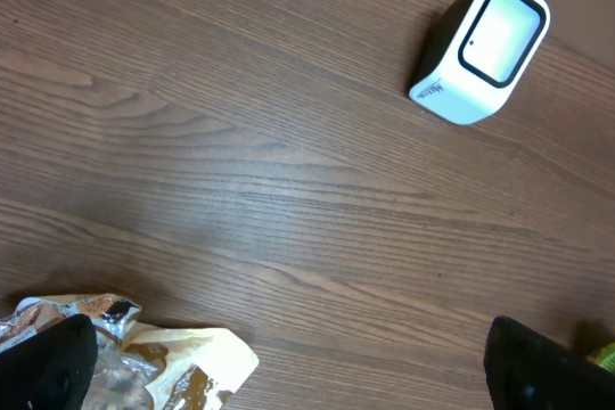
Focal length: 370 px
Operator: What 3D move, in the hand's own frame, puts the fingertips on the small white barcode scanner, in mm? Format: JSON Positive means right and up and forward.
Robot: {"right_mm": 197, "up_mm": 62, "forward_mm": 330}
